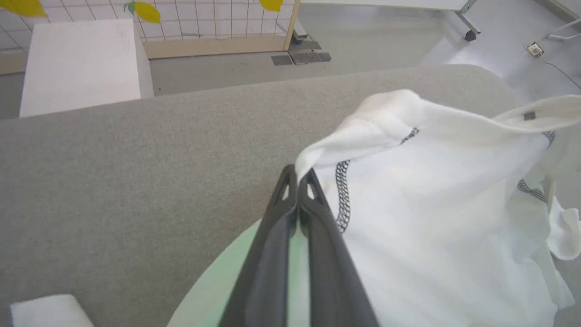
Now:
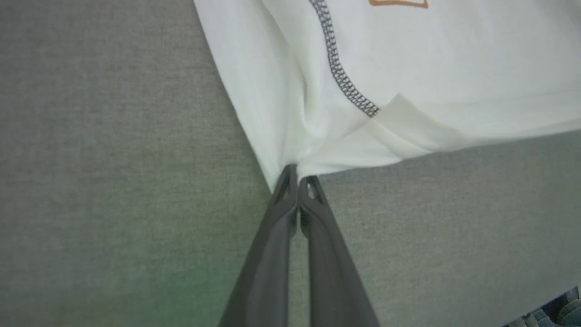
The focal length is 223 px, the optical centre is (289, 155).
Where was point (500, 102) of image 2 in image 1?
out of view
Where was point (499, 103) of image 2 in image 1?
out of view
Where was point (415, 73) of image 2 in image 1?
out of view
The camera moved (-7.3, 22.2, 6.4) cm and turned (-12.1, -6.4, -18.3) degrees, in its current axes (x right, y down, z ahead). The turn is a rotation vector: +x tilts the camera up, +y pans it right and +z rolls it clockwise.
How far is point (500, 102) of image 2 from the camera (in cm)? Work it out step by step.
Same point in image 1: out of view, so can't triangulate
Estimated depth ~ 15.7 cm
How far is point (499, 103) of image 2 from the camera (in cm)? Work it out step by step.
Same point in image 1: out of view, so can't triangulate
Estimated depth ~ 15.6 cm
